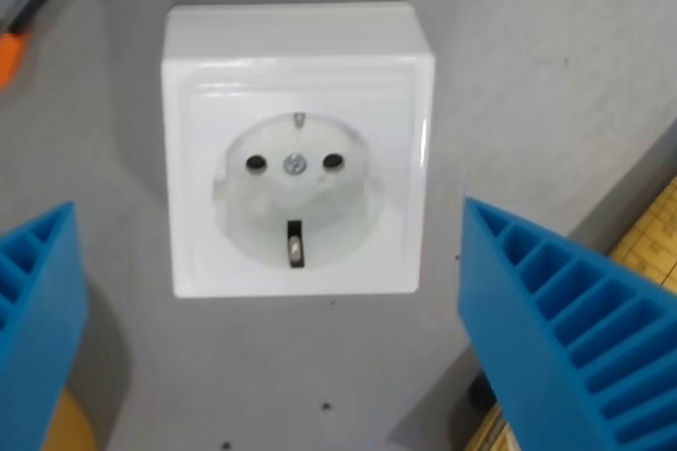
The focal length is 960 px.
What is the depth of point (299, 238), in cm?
23.9
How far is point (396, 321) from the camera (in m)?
0.299
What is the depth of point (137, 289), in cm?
29.0
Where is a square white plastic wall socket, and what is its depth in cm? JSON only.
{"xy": [299, 104], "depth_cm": 21.4}
